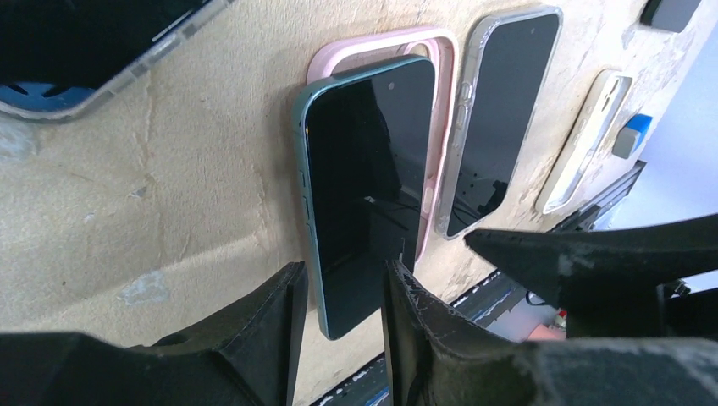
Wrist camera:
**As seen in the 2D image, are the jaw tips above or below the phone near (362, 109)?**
Below.

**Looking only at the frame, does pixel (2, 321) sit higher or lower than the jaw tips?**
Lower.

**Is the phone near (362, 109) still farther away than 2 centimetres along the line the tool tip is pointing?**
Yes.

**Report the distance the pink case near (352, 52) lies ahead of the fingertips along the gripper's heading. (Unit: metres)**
Approx. 0.059 metres.

